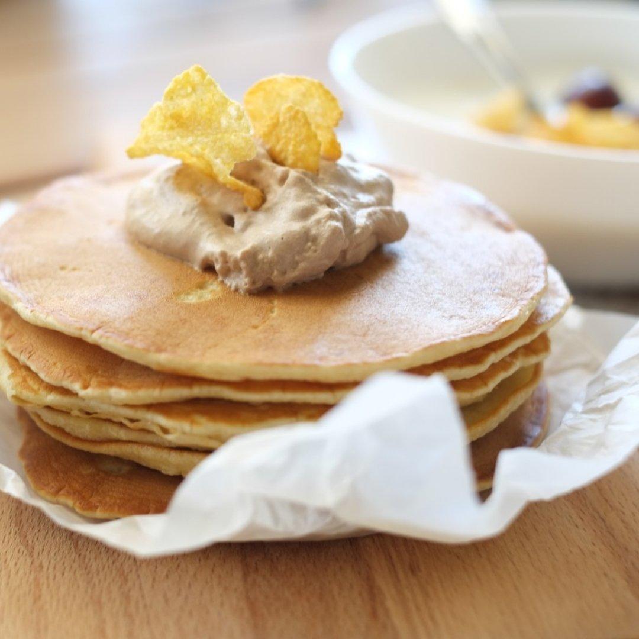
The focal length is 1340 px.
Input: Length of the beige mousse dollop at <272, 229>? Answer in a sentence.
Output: Tip to tip, the beige mousse dollop at <272, 229> measures about 65 mm.
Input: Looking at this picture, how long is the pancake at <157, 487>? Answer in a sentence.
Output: Physically, the pancake at <157, 487> is about 118 mm in length.
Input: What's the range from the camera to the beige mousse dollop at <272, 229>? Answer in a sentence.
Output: The camera depth at the beige mousse dollop at <272, 229> is 305 mm.
